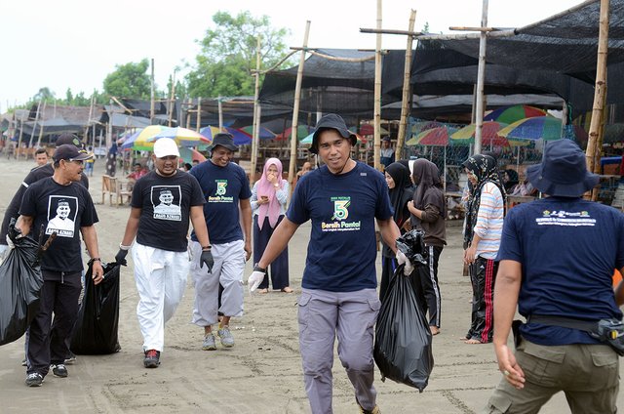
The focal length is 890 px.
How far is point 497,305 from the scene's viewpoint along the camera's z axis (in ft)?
13.0

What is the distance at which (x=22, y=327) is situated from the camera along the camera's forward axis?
651 cm

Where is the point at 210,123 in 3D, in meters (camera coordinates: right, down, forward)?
(-4.41, -3.61, 38.72)

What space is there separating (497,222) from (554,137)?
8.44 meters

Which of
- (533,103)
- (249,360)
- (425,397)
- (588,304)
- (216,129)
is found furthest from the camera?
(216,129)

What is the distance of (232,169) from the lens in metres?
8.42

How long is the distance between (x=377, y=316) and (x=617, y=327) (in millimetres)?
1854

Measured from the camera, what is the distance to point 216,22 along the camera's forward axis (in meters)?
70.8

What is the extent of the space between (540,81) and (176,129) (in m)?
11.9

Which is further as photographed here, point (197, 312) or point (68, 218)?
point (197, 312)

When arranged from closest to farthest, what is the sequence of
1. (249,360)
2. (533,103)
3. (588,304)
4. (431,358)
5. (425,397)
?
(588,304) → (431,358) → (425,397) → (249,360) → (533,103)

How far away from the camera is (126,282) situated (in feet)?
42.6

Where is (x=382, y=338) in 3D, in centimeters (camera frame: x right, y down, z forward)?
(42, 78, 529)

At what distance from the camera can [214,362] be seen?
7.64m

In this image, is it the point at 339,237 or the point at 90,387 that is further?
the point at 90,387

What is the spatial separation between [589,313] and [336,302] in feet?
5.99

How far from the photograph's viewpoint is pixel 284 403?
6203 mm

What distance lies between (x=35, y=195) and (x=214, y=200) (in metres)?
1.82

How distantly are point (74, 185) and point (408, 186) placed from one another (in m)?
3.22

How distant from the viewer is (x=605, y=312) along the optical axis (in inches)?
152

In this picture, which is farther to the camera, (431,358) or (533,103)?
(533,103)

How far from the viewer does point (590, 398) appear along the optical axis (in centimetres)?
386

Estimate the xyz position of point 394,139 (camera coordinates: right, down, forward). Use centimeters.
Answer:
(250, -206, 2714)
